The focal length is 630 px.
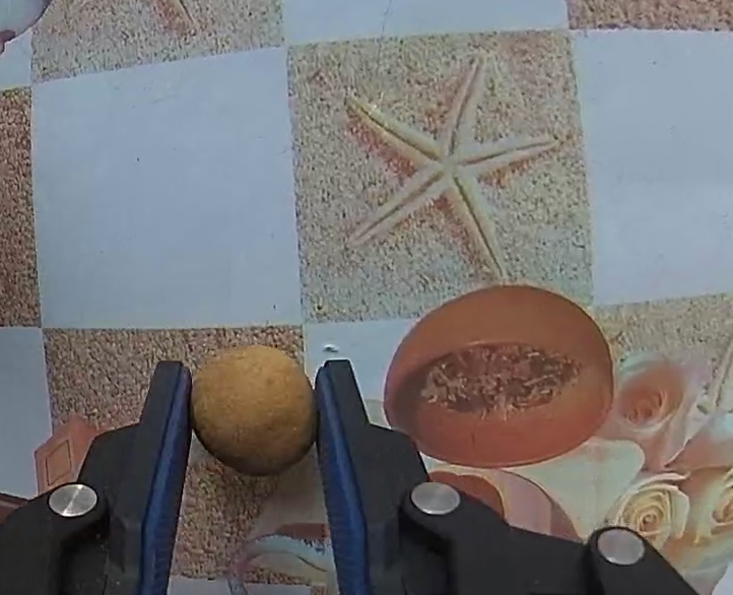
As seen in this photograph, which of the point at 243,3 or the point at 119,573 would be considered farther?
the point at 243,3

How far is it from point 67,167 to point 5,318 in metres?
0.04

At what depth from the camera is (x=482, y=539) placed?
0.232ft

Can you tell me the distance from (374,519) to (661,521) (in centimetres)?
10.0

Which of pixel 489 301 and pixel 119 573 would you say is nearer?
pixel 119 573

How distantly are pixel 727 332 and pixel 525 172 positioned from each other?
6.6cm

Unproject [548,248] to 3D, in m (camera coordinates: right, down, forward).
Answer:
(0.041, -0.010, 0.135)

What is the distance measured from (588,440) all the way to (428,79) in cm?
9.0

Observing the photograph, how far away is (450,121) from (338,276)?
4.2 cm

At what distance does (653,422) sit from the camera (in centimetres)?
13.8

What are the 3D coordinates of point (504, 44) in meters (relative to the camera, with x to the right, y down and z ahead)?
(0.033, -0.055, 0.130)

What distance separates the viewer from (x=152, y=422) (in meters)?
0.09

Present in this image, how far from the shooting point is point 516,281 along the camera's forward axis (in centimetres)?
13.6

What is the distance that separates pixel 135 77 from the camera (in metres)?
0.13

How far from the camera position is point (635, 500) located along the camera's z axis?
13.8 cm

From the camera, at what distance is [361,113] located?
0.434 feet

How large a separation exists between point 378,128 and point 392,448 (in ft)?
0.23

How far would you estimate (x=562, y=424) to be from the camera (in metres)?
0.14

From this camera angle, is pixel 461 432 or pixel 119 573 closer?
pixel 119 573

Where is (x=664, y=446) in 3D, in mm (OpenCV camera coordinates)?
(74, 37, 138)

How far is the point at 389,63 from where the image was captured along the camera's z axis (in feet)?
0.43
